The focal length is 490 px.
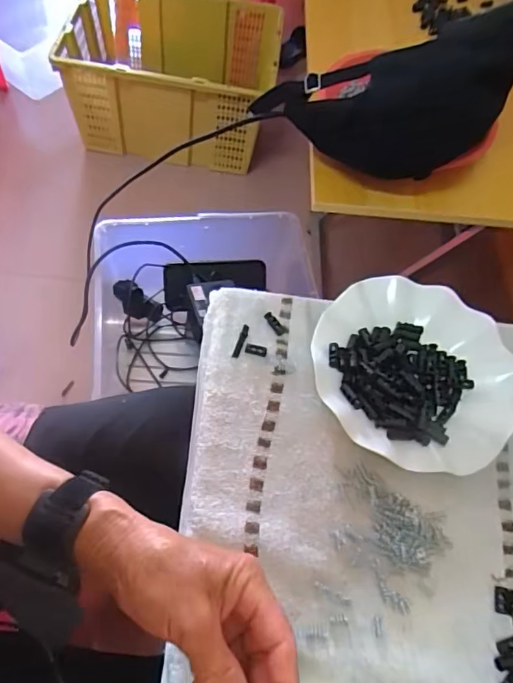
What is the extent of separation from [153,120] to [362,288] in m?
0.881

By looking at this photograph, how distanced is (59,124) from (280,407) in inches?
49.43

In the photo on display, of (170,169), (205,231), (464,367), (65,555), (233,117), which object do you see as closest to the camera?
(65,555)

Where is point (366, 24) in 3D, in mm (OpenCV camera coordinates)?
(232, -673, 1072)

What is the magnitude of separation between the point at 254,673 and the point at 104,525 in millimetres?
128

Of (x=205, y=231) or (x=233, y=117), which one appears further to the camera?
(x=233, y=117)

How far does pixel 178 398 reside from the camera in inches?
19.42

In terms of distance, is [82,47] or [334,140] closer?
[334,140]

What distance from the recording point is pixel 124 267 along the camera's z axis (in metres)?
0.728

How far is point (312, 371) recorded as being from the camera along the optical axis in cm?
44.3

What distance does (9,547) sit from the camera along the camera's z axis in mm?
322

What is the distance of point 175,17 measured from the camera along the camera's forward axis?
1253mm

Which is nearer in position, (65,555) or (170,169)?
(65,555)

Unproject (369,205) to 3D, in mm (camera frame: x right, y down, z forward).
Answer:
(118, -144, 533)

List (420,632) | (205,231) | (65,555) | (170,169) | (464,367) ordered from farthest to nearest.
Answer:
(170,169)
(205,231)
(464,367)
(420,632)
(65,555)

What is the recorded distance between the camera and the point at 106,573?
29.4cm

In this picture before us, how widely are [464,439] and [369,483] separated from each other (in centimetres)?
9.2

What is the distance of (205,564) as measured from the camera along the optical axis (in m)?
0.291

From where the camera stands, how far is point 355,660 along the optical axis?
1.136ft

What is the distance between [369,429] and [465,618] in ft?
0.500

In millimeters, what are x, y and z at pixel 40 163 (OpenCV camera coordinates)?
(-639, -524, 1425)

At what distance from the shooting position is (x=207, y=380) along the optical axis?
43.8 centimetres

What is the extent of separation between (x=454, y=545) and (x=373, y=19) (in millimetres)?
1064
